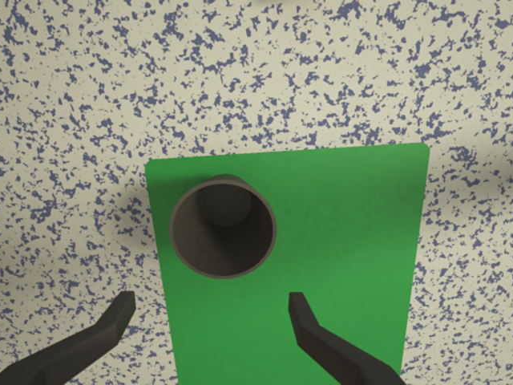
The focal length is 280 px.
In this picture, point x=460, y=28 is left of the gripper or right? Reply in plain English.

To line up with point x=460, y=28, the gripper must shift right.

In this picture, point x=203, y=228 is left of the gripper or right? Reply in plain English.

To line up with point x=203, y=228, the gripper must shift left.

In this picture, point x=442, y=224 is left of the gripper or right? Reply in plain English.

To line up with point x=442, y=224, the gripper must shift right.

